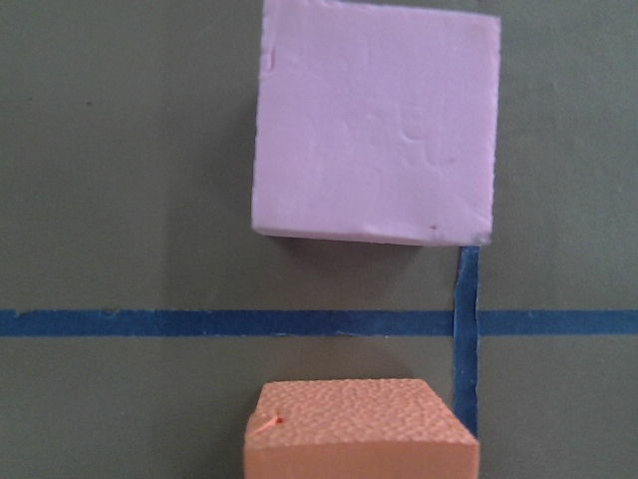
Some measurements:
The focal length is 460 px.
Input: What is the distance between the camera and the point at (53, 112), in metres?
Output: 0.170 metres
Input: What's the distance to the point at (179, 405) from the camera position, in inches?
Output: 6.7 inches
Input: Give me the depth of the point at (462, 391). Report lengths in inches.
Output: 7.1 inches
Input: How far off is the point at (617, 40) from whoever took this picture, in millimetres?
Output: 187 millimetres
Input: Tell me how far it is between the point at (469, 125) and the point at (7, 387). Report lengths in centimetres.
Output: 17.9 centimetres
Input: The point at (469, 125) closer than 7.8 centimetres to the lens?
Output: No
